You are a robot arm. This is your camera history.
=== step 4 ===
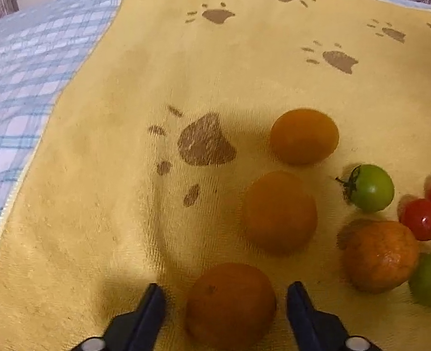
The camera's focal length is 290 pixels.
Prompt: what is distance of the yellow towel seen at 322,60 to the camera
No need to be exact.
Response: 10 inches

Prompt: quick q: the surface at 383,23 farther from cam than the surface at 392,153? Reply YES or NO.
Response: YES

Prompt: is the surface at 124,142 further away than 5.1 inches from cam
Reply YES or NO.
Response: YES

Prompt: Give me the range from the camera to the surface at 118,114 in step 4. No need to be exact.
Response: 8 inches

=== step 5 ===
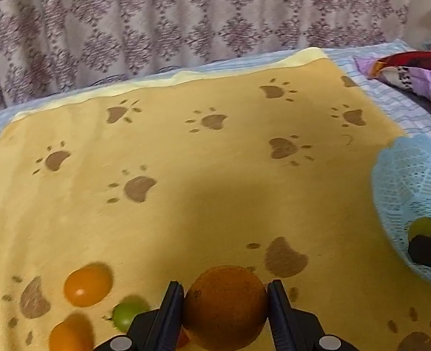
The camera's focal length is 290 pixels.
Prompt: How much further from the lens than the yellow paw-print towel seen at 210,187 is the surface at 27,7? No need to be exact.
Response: 10 inches

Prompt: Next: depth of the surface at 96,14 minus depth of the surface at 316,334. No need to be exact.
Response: 25 inches

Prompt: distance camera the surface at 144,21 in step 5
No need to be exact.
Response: 27 inches

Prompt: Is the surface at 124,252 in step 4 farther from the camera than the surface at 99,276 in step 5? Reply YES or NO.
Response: NO

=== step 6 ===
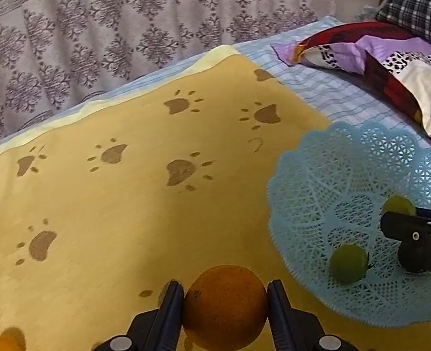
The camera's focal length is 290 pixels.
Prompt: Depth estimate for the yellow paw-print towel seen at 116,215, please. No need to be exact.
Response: 12 inches

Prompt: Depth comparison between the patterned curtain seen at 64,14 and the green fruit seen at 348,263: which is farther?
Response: The patterned curtain

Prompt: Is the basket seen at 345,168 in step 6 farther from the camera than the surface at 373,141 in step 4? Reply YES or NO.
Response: YES

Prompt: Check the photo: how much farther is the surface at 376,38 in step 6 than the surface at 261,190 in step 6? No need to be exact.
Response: 5 inches

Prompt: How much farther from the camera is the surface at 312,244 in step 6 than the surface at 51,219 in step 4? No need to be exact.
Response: 4 inches

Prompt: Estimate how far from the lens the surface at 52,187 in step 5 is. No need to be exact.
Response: 13 inches

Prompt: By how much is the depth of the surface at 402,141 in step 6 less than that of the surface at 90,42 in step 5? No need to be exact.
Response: 19 inches

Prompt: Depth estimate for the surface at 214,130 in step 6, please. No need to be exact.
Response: 16 inches

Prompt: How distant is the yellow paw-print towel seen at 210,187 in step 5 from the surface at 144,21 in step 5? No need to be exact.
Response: 23 inches

